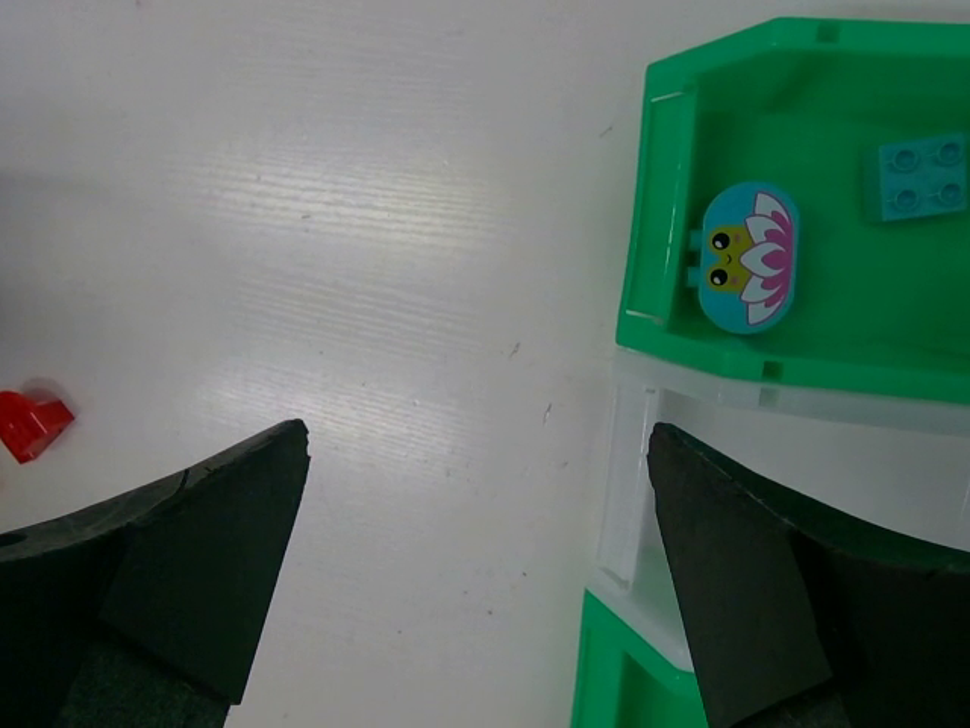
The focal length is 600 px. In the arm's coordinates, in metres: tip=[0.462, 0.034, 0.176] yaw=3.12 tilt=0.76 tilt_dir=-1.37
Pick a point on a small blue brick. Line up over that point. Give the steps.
Small blue brick: pixel (914, 178)
Going straight down, the gripper lands at: (554, 353)
Offset right in the picture ≈ 0.151 m
Offset up in the picture ≈ 0.079 m
Picture right, in the arm's axes = (cos(yaw), sin(yaw)) = (cos(3.12), sin(3.12)) = (-1.000, 0.022)
Picture up, in the arm's axes = (-sin(yaw), cos(yaw)) = (-0.022, -1.000)
Move = offset right * picture right + offset up * picture up = 0.151 * (-1.000, 0.022) + 0.079 * (-0.022, -1.000) = (-0.153, -0.076) m
Goal = tip + move = (0.462, 0.034) + (-0.153, -0.076) = (0.309, -0.042) m
Distance to move = sqrt((-0.153)^2 + (-0.076)^2) = 0.171 m
Already lined up (within 0.02 m)? 0.171 >= 0.02, so no
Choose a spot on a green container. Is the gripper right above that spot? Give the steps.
Green container: pixel (782, 102)
Going straight down, the gripper lands at: (554, 353)
Offset right in the picture ≈ 0.098 m
Offset up in the picture ≈ 0.111 m
Picture right, in the arm's axes = (cos(yaw), sin(yaw)) = (cos(3.12), sin(3.12)) = (-1.000, 0.022)
Picture up, in the arm's axes = (-sin(yaw), cos(yaw)) = (-0.022, -1.000)
Move = offset right * picture right + offset up * picture up = 0.098 * (-1.000, 0.022) + 0.111 * (-0.022, -1.000) = (-0.100, -0.109) m
Goal = tip + move = (0.462, 0.034) + (-0.100, -0.109) = (0.362, -0.075) m
Distance to move = sqrt((-0.100)^2 + (-0.109)^2) = 0.148 m
Lined up (within 0.02 m)? 0.148 >= 0.02, so no
